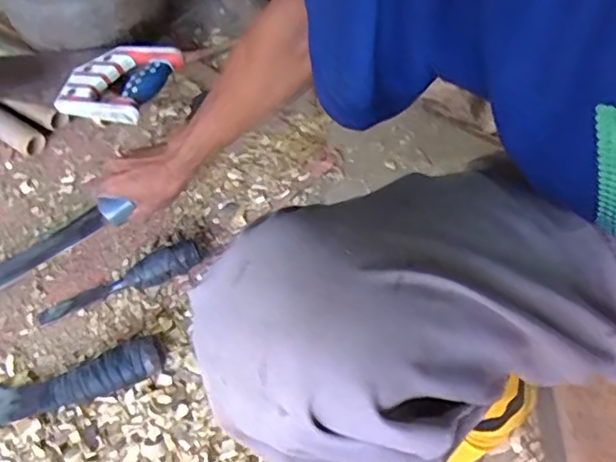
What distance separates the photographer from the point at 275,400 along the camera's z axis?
0.695 ft

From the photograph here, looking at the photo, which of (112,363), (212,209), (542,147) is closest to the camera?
(542,147)

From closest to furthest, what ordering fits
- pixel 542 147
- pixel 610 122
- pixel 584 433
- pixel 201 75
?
pixel 610 122 < pixel 542 147 < pixel 584 433 < pixel 201 75

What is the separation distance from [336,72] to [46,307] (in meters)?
0.489

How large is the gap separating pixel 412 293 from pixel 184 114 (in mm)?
639

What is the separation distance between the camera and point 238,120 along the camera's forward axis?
0.514 meters

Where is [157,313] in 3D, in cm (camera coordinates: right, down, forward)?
(-17.3, 9.4, 66.8)

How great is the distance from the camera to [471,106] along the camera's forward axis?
0.751 meters

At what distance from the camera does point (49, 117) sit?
0.763 m

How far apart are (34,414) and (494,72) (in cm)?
55.4

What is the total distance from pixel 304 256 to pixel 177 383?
1.512 ft

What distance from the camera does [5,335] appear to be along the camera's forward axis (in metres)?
0.657

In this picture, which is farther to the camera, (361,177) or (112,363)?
(361,177)

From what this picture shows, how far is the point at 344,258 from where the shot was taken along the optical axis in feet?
0.713

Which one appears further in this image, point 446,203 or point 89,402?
point 89,402

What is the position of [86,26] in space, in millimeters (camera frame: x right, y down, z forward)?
(-294, -272, 750)

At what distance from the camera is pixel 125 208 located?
2.140 feet

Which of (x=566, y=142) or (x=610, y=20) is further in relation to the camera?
(x=566, y=142)

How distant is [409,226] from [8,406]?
53.8 cm

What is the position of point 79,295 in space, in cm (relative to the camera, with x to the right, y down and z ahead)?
(-26.8, 7.5, 67.6)

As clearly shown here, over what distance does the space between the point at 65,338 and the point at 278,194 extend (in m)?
0.302

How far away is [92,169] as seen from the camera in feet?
2.496

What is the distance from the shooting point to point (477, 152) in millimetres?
773
